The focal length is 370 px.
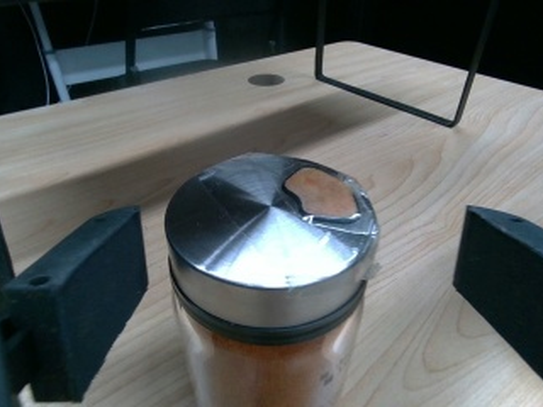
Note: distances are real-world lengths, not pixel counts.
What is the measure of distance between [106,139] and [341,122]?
0.170 meters

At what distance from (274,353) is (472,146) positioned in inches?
9.65

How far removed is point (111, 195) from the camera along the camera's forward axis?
196 millimetres

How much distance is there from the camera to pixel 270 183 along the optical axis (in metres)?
0.073

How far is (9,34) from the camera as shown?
1206mm

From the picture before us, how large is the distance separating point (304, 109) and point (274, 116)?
29 mm

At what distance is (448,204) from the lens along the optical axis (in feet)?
0.648

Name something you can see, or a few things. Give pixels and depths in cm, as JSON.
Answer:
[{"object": "shiny metal lid", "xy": [268, 229], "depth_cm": 6.2}]

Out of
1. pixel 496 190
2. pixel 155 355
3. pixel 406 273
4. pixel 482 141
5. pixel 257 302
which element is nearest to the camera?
pixel 257 302

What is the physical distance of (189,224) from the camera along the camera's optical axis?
0.063 meters

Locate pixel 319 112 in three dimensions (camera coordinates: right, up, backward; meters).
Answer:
(0.038, 0.073, -0.296)

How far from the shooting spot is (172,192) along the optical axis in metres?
0.201

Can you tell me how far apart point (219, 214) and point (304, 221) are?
0.049ft

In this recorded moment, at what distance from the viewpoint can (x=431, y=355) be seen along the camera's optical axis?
4.95 inches

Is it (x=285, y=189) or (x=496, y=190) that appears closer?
(x=285, y=189)

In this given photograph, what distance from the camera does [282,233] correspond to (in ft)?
0.201

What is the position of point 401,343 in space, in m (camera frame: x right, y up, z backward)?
(0.045, -0.049, -0.129)

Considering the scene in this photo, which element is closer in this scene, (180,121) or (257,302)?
(257,302)
